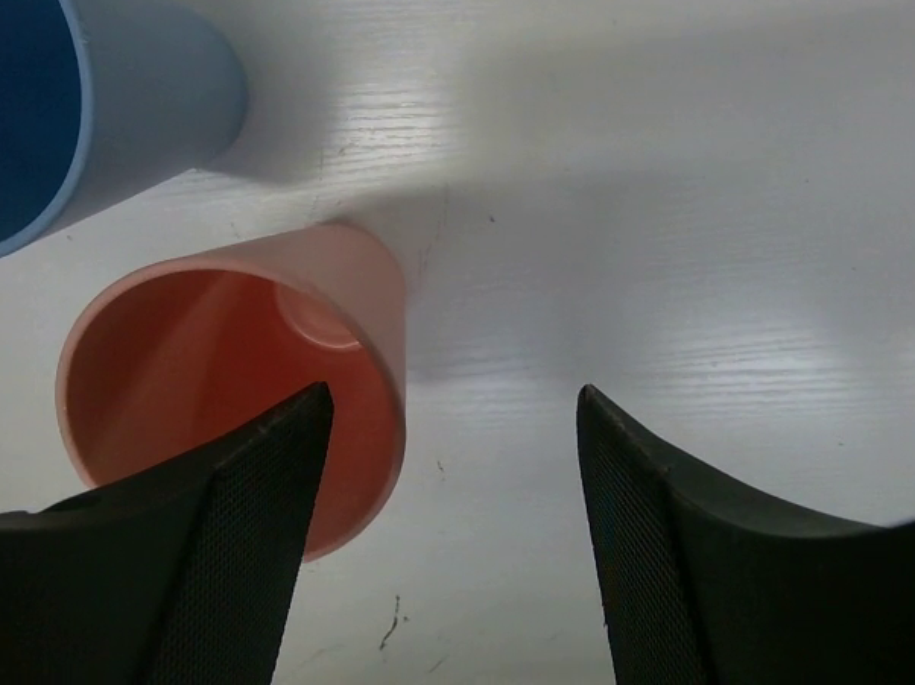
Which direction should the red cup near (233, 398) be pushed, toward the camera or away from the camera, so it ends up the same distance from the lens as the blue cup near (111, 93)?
Toward the camera

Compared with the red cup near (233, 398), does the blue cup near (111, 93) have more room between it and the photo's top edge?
No

